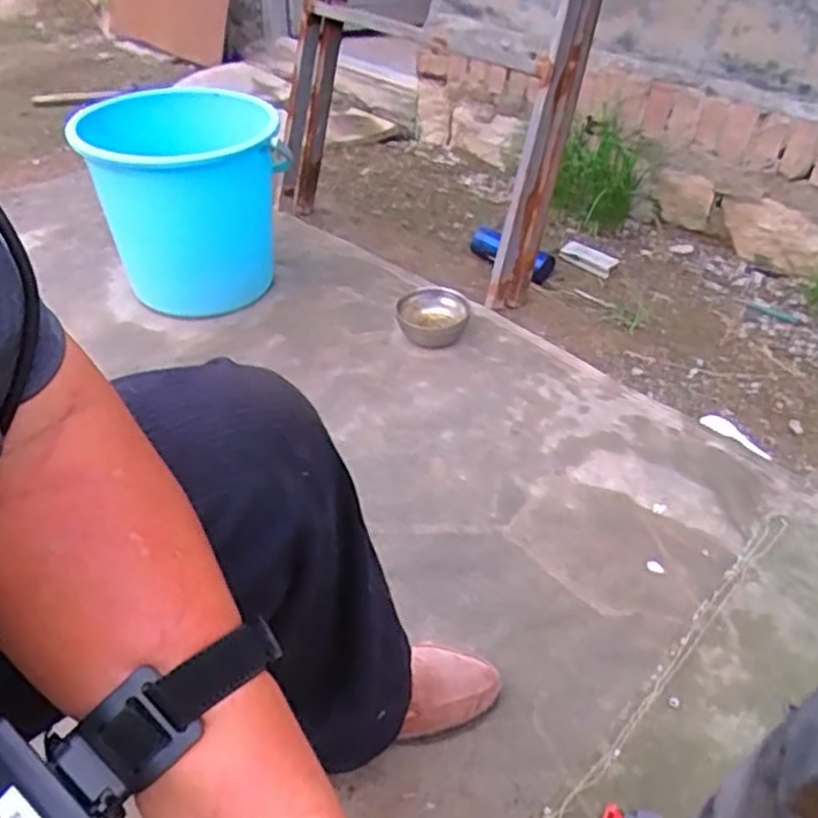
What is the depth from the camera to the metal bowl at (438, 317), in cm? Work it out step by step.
Edges: (396, 317), (470, 317)
Actual span across the view ~ 13.8 cm
Span in pixels = 470 - 396 = 74 px
Focal length ~ 730 px
Depth = focal length * actual span / span in pixels = 730 * 13.8 / 74 = 136.1 cm
